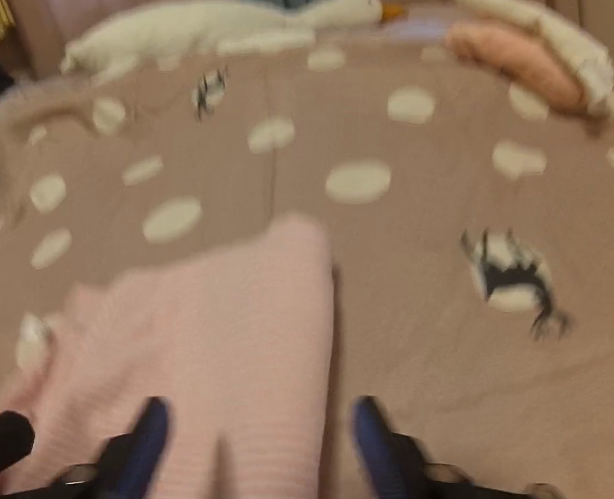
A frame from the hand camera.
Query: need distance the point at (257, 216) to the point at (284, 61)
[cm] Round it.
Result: 37 cm
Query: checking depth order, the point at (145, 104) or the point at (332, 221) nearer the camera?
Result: the point at (332, 221)
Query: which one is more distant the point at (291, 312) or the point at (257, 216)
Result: the point at (257, 216)
